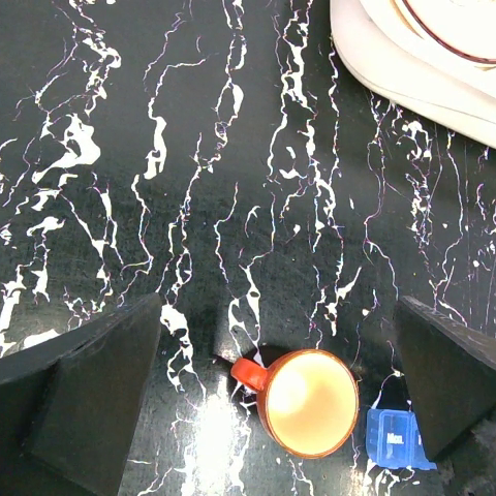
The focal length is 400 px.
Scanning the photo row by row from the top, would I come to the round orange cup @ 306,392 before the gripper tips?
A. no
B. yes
A
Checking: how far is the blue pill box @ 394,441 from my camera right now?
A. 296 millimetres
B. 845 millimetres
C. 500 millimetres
A
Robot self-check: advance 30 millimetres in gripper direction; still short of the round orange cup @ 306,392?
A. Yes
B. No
B
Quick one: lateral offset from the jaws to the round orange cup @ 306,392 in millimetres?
17 millimetres to the right
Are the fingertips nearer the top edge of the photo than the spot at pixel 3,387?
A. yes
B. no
A
